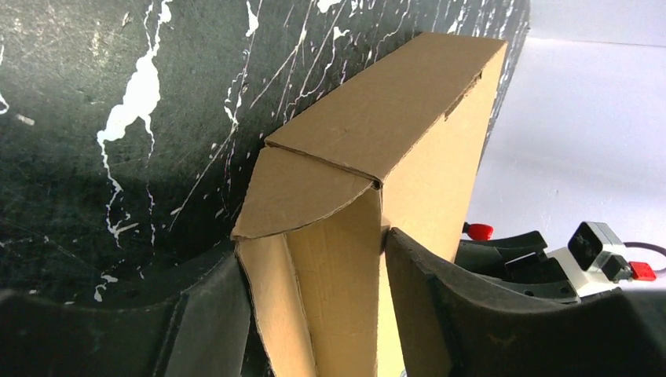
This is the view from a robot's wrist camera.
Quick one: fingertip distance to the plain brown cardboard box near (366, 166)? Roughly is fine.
4cm
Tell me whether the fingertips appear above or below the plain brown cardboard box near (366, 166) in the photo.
below
